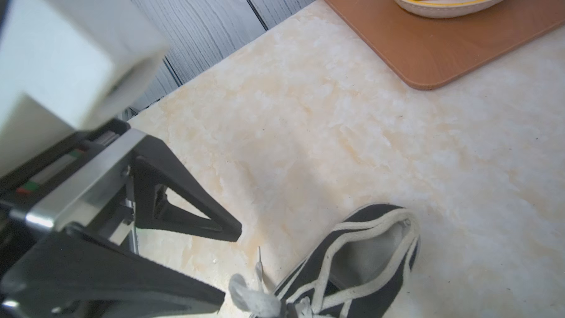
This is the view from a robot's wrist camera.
The gripper-frame move from the fingertips to the brown tray at pixel 430,49 is 0.208 meters right, 0.119 meters up and 0.281 meters forward.
